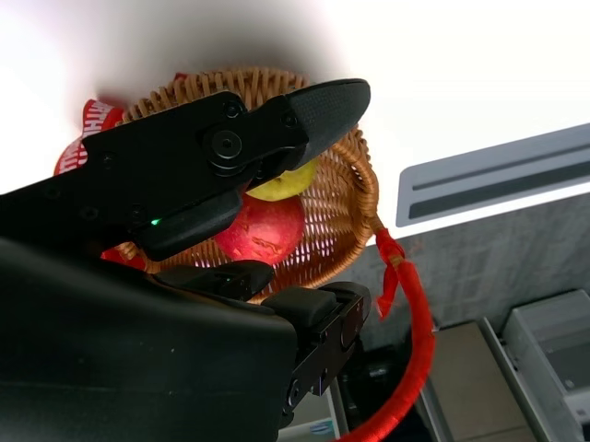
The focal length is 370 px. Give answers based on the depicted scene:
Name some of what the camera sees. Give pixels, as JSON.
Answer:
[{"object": "apple", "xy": [263, 226]}, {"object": "basket", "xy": [359, 207]}]

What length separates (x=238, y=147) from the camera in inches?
3.35

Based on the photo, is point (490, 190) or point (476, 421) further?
point (476, 421)

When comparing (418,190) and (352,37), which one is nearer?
(352,37)

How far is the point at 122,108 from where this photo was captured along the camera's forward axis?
248 mm

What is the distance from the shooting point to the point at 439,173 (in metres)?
0.377

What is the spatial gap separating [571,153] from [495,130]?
117 millimetres

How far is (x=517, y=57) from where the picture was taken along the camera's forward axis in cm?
28.4

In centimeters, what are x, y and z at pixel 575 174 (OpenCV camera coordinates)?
(31.9, -5.6, 41.2)

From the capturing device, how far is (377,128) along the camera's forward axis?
311 millimetres

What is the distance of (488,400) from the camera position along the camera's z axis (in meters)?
2.150

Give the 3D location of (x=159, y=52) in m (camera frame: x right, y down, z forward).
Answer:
(-0.086, -0.108, 0.226)

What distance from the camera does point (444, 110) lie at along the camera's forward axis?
1.019ft

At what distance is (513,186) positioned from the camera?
41.4cm

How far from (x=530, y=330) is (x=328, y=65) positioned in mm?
2519

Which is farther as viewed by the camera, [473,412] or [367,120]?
[473,412]

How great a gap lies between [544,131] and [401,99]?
173 millimetres

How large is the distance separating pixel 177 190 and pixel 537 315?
2701 millimetres
